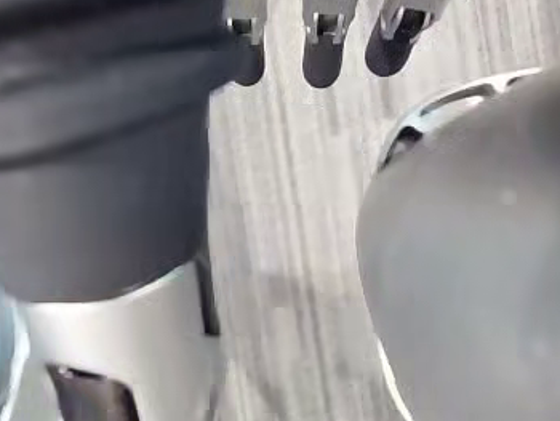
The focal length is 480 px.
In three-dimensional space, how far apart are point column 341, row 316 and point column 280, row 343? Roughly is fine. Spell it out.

Ninety-five millimetres

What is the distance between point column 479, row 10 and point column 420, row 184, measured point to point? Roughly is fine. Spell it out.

Five hundred thirty-three millimetres

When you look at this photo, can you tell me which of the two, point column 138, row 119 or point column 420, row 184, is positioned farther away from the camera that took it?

Point column 420, row 184

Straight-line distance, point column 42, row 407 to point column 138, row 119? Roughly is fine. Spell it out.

Five hundred fifteen millimetres

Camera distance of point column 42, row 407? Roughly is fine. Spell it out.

Four hundred sixty-six millimetres

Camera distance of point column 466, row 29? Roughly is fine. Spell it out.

Five hundred fifty-eight millimetres

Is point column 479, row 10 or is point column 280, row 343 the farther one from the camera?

Point column 280, row 343

